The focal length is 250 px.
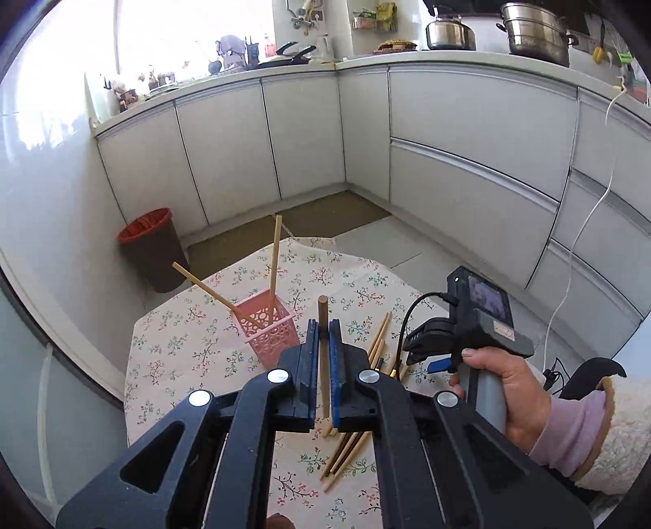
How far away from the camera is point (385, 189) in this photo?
1144 millimetres

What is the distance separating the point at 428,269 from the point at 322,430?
75.3 centimetres

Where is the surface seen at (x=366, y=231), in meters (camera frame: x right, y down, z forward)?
(0.190, -0.157, 1.134)

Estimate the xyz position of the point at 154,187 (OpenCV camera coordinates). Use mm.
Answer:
(-781, -358, 915)

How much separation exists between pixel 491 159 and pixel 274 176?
0.991 meters

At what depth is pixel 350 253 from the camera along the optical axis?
102.1 centimetres

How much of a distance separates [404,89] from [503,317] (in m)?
0.905

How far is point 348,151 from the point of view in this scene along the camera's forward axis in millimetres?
1270

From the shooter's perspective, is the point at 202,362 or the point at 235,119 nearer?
the point at 202,362

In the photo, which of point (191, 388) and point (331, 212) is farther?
point (331, 212)

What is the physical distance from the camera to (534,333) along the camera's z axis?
0.595 metres

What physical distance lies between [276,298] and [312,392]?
292 millimetres

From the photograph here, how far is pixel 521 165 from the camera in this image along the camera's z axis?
0.503 metres

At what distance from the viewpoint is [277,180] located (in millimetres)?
1224

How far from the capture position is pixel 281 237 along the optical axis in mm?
1169

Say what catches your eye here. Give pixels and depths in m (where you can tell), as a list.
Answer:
- pink holder [271,330]: 0.314 m
- upright chopstick [322,326]

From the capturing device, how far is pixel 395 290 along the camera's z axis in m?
0.480

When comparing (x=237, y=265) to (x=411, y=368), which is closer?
(x=411, y=368)
